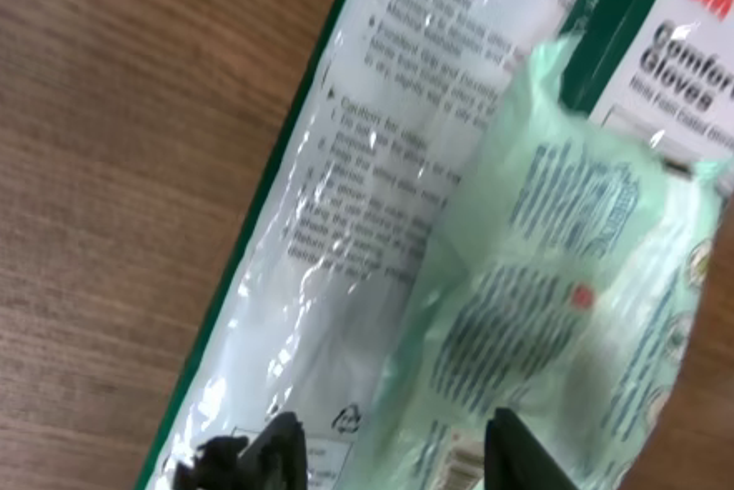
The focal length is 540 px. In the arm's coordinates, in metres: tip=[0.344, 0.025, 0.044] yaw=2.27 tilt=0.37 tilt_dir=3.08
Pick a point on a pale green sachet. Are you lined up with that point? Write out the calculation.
Pale green sachet: at (558, 287)
Going straight down, the gripper lands at: (344, 336)
Gap right in the picture ≈ 0.040 m
Gap up in the picture ≈ 0.021 m
Picture right, in the arm's axes = (cos(yaw), sin(yaw)) = (cos(2.27), sin(2.27)) = (-0.644, 0.765)
Picture up, in the arm's axes = (-sin(yaw), cos(yaw)) = (-0.765, -0.644)
Move = gap right × picture right + gap up × picture up = 0.040 × (-0.644, 0.765) + 0.021 × (-0.765, -0.644) = (-0.042, 0.017) m
Goal = tip + move = (0.344, 0.025) + (-0.042, 0.017) = (0.302, 0.042) m
Distance to move = √((-0.042)² + 0.017²) = 0.045 m
Lined up (within 0.02 m)? 0.045 ≥ 0.02, so no
